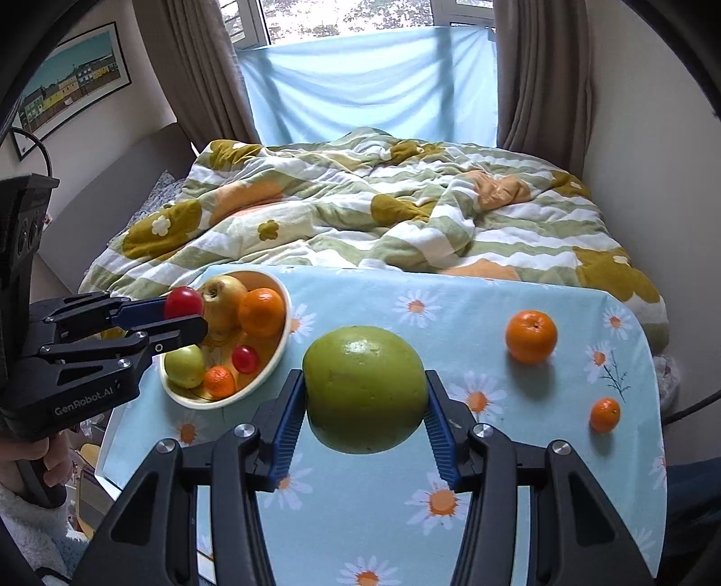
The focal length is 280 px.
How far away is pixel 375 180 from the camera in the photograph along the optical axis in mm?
899

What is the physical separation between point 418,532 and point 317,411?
0.19m

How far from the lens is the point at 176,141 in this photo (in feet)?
3.61

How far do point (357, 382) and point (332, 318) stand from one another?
24.5 cm

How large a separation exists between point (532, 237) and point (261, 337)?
0.69 metres

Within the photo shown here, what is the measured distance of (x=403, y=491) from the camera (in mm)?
205

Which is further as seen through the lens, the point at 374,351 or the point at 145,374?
the point at 145,374

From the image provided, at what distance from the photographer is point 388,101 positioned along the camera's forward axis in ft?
3.63

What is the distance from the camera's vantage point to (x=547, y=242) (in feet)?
1.95

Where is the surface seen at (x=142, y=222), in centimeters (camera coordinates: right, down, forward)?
(-77.4, -30.6, 72.1)

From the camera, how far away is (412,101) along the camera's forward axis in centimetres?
108.5

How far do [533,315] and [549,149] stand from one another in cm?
127.1

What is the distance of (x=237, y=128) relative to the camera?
3.785 feet

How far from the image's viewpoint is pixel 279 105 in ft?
3.89

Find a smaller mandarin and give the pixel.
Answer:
[604,414]

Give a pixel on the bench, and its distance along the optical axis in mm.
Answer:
(450,315), 308 mm

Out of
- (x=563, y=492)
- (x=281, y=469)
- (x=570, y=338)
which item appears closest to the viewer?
(x=563, y=492)

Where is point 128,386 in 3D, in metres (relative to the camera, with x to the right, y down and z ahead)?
(-0.103, 0.035, 0.087)

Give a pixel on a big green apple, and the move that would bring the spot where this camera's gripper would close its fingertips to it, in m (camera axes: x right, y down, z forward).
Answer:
(364, 387), offset (0.000, -0.011, -0.042)

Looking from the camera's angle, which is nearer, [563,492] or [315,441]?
[563,492]

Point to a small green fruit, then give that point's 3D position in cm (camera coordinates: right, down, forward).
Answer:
(184,366), at (-19.3, 6.4, 25.6)

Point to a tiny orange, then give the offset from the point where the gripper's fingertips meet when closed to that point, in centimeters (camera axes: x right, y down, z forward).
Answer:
[219,381], offset (-15.0, 4.1, 13.0)

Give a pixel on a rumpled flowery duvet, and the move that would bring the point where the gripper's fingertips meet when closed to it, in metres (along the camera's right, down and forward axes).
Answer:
[383,212], offset (0.057, -0.287, 0.563)
